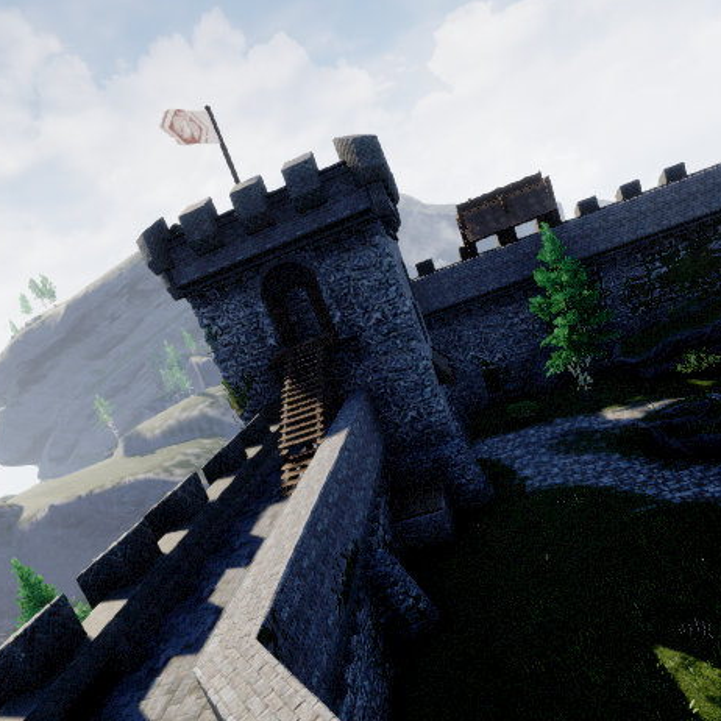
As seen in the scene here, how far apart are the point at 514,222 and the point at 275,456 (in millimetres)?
23783

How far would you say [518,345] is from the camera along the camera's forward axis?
36.5 meters

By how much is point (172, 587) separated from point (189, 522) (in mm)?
2326

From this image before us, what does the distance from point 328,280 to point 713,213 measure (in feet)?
87.3

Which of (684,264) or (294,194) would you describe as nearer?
(294,194)

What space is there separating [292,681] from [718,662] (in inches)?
441

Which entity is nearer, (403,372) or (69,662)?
(69,662)

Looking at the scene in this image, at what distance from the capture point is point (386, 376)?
23674mm

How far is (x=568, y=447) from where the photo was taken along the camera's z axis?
83.4 ft

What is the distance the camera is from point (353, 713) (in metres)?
11.3

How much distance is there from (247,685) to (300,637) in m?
2.54

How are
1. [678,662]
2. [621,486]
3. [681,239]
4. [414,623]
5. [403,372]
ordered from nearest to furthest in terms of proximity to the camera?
[678,662], [414,623], [621,486], [403,372], [681,239]

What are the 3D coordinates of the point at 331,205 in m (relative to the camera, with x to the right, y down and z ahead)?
(-1.28, -6.60, 22.02)

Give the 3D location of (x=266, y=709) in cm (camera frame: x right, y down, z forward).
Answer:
(-123, 454, 616)

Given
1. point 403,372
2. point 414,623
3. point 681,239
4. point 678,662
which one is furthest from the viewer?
point 681,239

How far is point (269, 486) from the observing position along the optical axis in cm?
1810

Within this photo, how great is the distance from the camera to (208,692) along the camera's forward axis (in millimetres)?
6883

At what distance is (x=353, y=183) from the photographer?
71.4 ft

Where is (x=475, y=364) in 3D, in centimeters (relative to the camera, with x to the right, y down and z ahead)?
(844, 40, 3717)

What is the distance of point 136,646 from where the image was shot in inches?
408

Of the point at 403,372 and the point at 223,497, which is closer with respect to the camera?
the point at 223,497

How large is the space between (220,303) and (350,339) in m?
6.49

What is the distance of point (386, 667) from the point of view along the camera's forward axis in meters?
14.5
